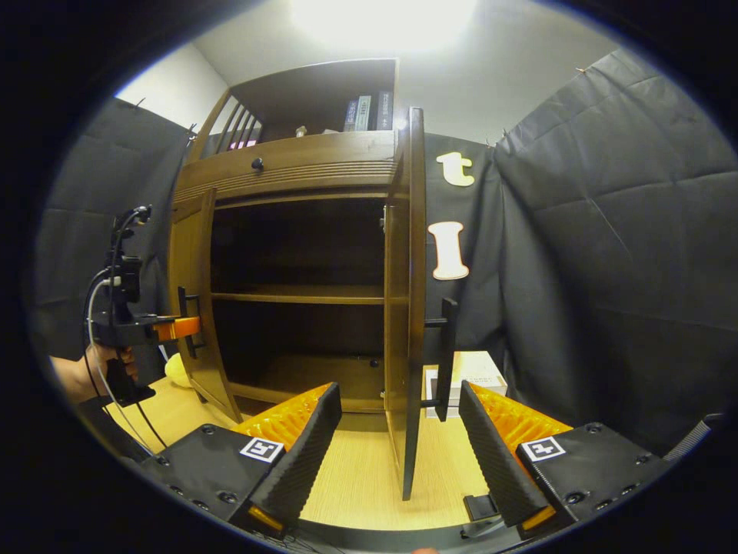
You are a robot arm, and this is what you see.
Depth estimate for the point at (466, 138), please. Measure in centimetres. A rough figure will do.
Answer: 123 cm.
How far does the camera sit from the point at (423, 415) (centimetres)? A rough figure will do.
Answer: 57 cm.
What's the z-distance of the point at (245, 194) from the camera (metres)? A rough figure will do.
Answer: 0.45 m.
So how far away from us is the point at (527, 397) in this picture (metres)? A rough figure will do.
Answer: 0.76 m.
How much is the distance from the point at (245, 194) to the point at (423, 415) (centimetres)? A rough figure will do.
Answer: 76 cm.
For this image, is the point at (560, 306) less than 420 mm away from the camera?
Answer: No.
